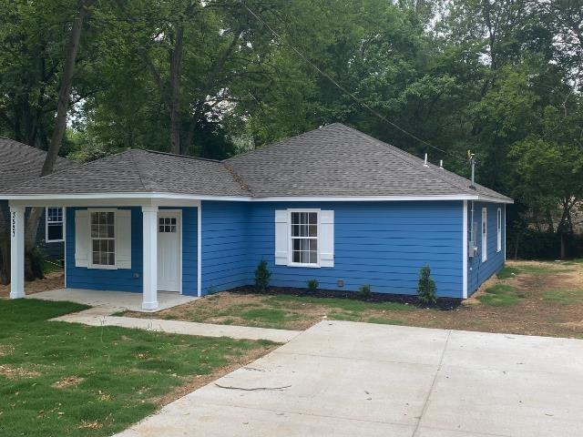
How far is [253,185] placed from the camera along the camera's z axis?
15.2 m

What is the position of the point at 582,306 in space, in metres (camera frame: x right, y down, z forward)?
(6.35, 1.92, 12.28)

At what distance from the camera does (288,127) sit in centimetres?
2431

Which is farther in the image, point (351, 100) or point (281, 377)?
point (351, 100)

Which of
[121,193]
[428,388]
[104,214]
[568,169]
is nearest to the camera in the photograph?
[428,388]

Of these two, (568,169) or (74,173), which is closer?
(74,173)

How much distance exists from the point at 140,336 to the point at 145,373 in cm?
229

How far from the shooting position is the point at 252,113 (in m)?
24.5

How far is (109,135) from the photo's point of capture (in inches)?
1043

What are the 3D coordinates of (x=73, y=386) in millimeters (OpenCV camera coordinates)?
(-2416, 1861, 6230)

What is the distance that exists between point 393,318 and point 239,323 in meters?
3.00

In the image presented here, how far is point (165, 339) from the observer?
885cm

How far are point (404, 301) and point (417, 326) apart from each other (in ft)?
8.07

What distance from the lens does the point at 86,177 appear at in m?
12.6

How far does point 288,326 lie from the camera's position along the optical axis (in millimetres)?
10008

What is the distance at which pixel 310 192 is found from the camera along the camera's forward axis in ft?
45.6

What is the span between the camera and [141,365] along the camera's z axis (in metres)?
7.17

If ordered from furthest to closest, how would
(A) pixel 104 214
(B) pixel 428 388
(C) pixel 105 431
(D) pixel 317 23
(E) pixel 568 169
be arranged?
(E) pixel 568 169
(D) pixel 317 23
(A) pixel 104 214
(B) pixel 428 388
(C) pixel 105 431

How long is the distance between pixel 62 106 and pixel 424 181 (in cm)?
1039

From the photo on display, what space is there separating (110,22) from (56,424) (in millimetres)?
13628

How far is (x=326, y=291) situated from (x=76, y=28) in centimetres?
995

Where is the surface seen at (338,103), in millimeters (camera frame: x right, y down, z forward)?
(2176, -5345, 26094)

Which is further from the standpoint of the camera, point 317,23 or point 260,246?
point 317,23
